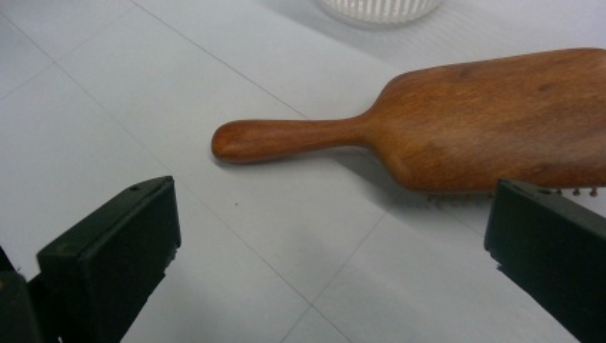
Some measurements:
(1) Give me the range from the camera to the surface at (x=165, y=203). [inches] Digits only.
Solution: 3.2
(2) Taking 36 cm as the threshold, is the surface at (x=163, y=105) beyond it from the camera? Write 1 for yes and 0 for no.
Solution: 0
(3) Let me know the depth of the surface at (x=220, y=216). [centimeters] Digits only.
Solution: 20.0
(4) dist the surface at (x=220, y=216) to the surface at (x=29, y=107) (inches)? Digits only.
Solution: 7.9
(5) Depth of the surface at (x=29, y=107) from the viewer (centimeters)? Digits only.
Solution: 25.7
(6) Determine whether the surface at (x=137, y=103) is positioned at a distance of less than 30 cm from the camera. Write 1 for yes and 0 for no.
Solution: 1
